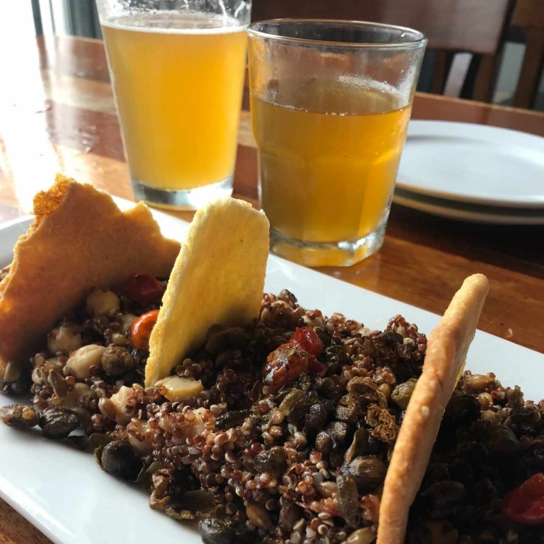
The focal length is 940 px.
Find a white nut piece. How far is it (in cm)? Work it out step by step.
Pixel: (180, 388)
Opposite edges: (155, 386), (203, 388)
Apparent size = √((203 - 155)² + (388 - 386)²) = 48 px
Actual size ≈ 1.7 cm
Depth = focal length × actual size / apparent size = 940 × 1.7 / 48 = 33.3 cm
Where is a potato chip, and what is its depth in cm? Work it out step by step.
Pixel: (211, 281)
Opposite edges: (148, 386), (253, 208)
Apparent size = √((253 - 148)² + (386 - 208)²) = 207 px
Actual size ≈ 7.7 cm
Depth = focal length × actual size / apparent size = 940 × 7.7 / 207 = 35.0 cm
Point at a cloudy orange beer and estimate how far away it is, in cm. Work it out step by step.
Pixel: (178, 94)
Opposite edges: (168, 11), (188, 188)
Apparent size = √((188 - 168)² + (188 - 11)²) = 178 px
Actual size ≈ 9.2 cm
Depth = focal length × actual size / apparent size = 940 × 9.2 / 178 = 48.6 cm
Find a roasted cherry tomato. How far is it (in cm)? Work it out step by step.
Pixel: (285, 364)
Opposite edges: (262, 381), (304, 349)
Apparent size = √((304 - 262)² + (381 - 349)²) = 53 px
Actual size ≈ 1.8 cm
Depth = focal length × actual size / apparent size = 940 × 1.8 / 53 = 31.9 cm
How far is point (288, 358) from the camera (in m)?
0.33
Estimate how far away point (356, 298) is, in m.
0.40
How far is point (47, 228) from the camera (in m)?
0.37
